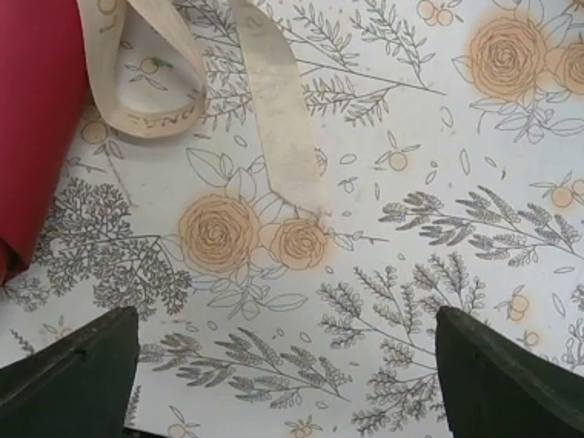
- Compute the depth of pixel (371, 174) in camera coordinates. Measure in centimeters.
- 30.7 centimeters.
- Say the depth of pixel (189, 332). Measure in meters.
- 0.303 meters.
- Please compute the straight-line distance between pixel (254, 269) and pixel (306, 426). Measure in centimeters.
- 8.6 centimeters.
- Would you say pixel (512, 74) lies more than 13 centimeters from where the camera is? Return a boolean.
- True
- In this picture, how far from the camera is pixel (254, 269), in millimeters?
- 304 millimeters.
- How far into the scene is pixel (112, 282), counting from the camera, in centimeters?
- 29.9 centimeters.
